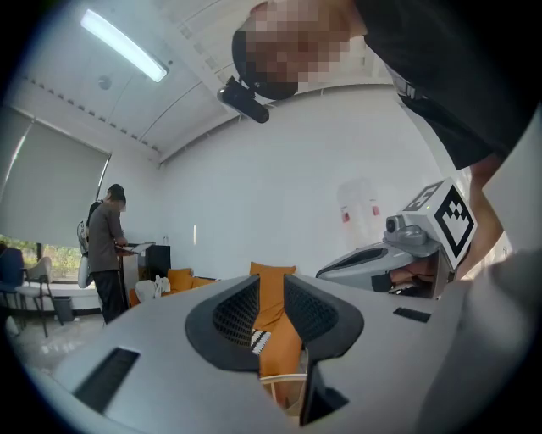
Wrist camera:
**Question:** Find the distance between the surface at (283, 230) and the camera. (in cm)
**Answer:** 115.0 cm

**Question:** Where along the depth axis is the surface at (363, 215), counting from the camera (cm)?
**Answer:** 72.9 cm

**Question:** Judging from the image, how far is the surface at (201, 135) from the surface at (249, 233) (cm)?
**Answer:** 203.9 cm

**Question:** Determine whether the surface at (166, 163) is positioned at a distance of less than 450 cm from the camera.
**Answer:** Yep

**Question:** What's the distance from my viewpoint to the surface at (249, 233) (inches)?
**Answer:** 49.6 in

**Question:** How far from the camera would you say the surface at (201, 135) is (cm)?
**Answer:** 191.4 cm

